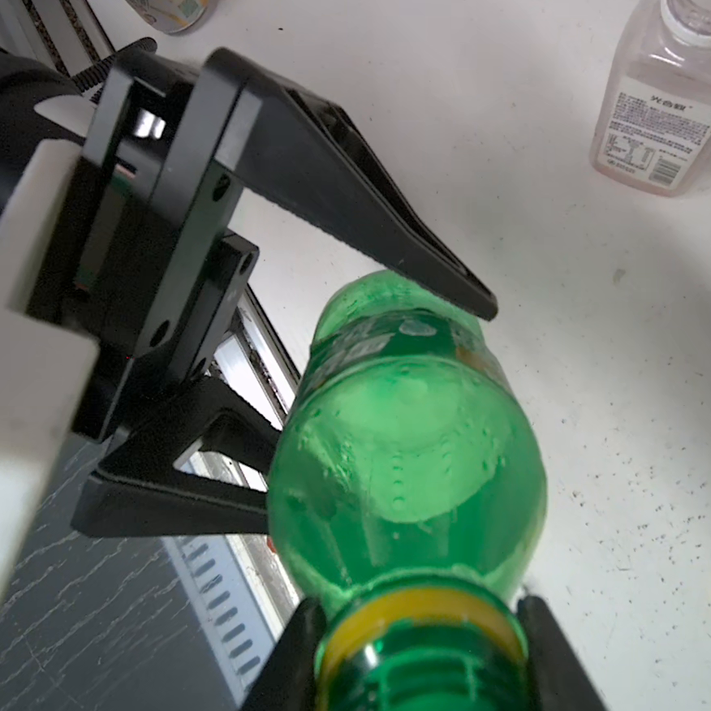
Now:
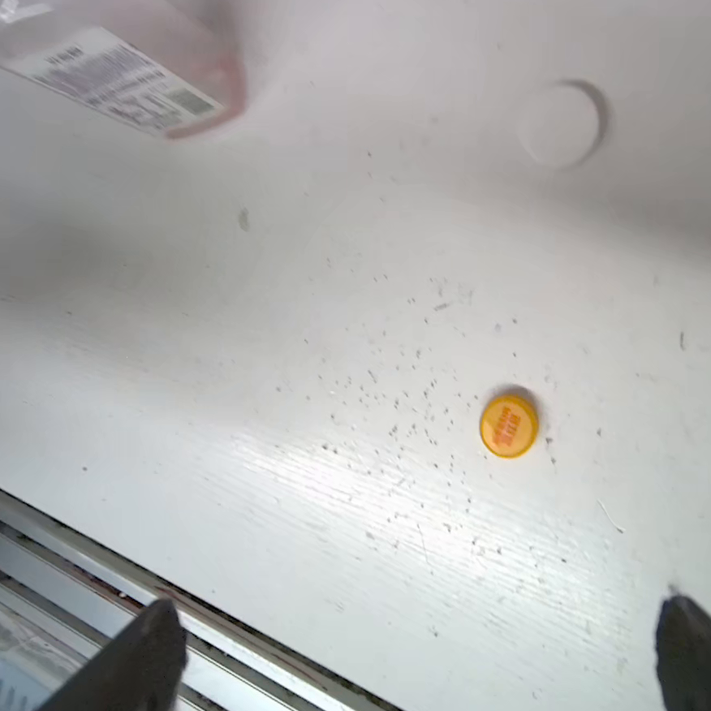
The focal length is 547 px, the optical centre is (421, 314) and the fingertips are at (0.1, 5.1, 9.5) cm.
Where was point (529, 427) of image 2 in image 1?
out of view
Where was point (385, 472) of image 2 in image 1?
[614, 552]
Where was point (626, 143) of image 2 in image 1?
out of view
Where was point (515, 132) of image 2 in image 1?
out of view
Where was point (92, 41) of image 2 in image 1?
[700, 112]
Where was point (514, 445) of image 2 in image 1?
out of view
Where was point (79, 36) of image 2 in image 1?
[701, 105]
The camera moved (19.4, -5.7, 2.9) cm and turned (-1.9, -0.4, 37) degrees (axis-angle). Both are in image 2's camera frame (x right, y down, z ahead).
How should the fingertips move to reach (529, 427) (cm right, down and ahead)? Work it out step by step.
Match in image 1: out of view, so can't triangulate
Depth by eye ≈ 27.6 cm
Right of the camera ≈ 5.5 cm
Down from the camera ≈ 5.3 cm
Offset = (right, down, depth) − fingertips = (5.5, 5.3, 27.6) − (0.1, 5.1, 9.5) = (5.4, 0.2, 18.1) cm
Between the fingers? no
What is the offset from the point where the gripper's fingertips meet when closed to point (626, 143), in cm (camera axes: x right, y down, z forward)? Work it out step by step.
Match in image 1: out of view, so can't triangulate
Depth by eye ≈ 27.7 cm
Right of the camera ≈ 10.4 cm
Down from the camera ≈ -8.1 cm
Offset = (right, down, depth) − fingertips = (10.4, -8.1, 27.7) − (0.1, 5.1, 9.5) = (10.3, -13.2, 18.2) cm
Between the fingers? no
